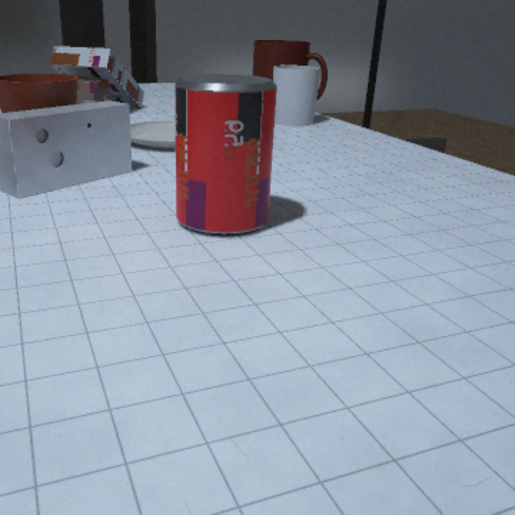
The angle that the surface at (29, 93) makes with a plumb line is 8°.
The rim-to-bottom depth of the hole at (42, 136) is 0.2in.
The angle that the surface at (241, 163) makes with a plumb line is 0°.
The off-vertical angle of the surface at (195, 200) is 0°.
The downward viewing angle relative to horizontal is 24°.
